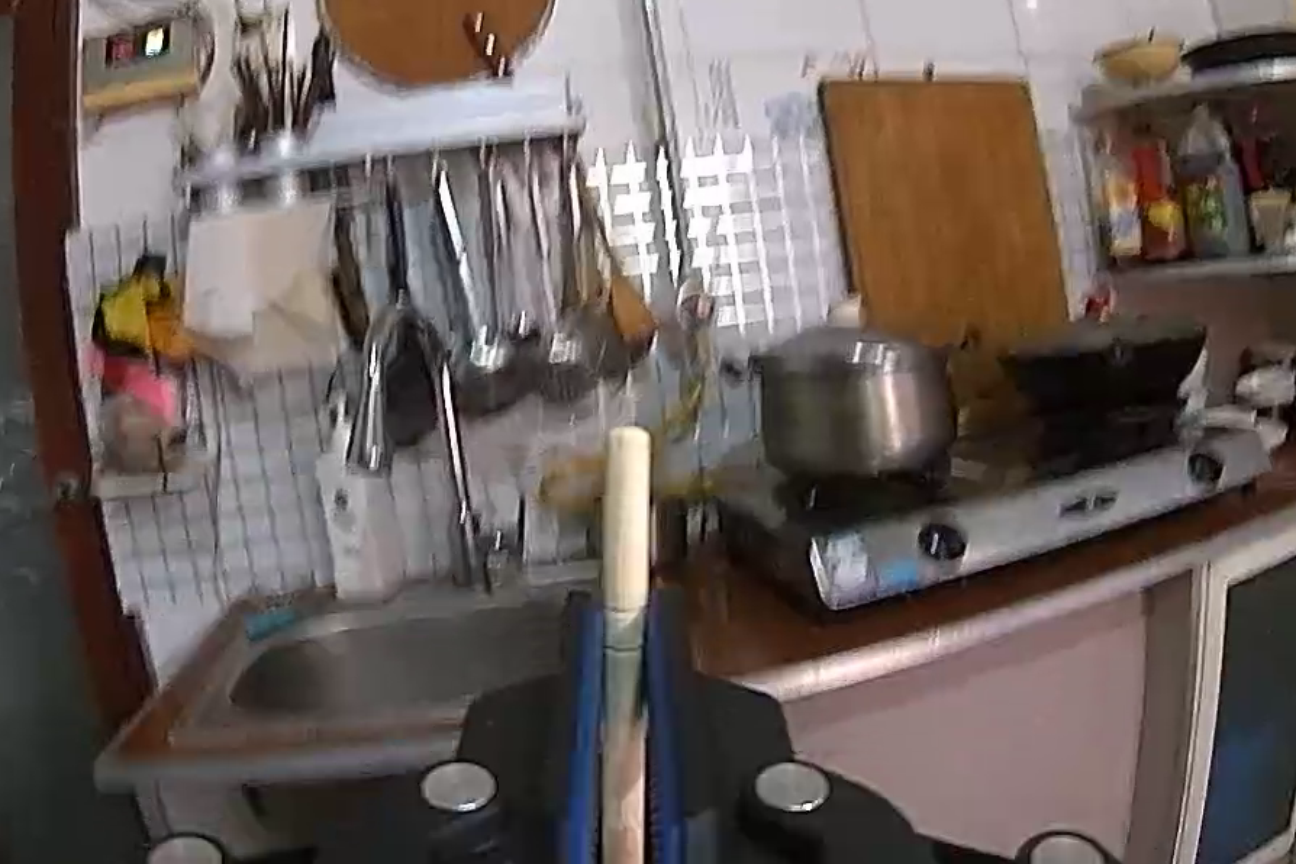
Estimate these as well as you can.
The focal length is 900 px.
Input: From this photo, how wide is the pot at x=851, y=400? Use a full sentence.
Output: Width-wise, the pot at x=851, y=400 comes in at 22.9 centimetres.
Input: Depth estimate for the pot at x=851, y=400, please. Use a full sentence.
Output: The pot at x=851, y=400 lies at roughly 99.7 centimetres from the camera.
